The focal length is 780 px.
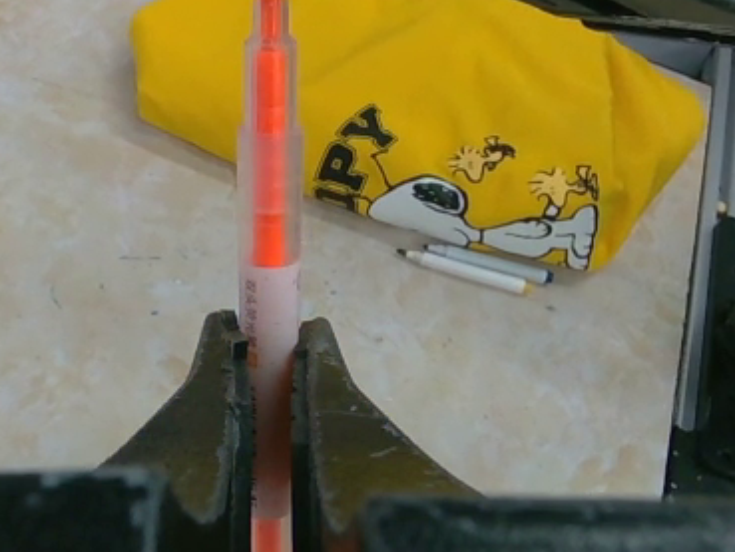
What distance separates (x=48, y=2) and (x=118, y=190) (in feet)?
0.61

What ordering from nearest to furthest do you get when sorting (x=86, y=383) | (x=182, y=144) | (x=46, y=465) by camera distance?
1. (x=46, y=465)
2. (x=86, y=383)
3. (x=182, y=144)

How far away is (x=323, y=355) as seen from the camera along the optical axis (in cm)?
12.2

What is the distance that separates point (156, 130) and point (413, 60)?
0.18m

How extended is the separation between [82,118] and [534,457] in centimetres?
35.7

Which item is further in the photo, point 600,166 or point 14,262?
point 600,166

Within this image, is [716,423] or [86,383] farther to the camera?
[716,423]

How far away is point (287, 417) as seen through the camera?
3.82 inches

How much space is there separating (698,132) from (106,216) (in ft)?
1.38

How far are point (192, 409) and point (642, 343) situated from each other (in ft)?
1.51

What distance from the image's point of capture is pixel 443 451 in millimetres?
443

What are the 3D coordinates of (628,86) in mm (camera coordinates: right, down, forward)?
(183, -135, 568)

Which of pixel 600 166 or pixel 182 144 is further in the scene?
pixel 182 144

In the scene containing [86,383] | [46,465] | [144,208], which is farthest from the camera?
[144,208]

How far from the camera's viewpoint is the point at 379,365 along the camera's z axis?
18.16 inches

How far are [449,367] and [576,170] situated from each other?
140 millimetres

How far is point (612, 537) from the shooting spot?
3.5 cm

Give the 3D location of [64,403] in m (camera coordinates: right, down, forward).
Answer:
(-0.162, 0.068, 0.404)

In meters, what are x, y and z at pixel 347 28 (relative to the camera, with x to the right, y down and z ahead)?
(-0.015, -0.174, 0.544)

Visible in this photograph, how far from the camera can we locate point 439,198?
0.48m

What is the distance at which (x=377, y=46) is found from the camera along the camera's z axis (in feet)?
1.74

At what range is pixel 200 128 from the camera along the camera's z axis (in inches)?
19.25

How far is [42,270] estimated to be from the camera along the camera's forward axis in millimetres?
441
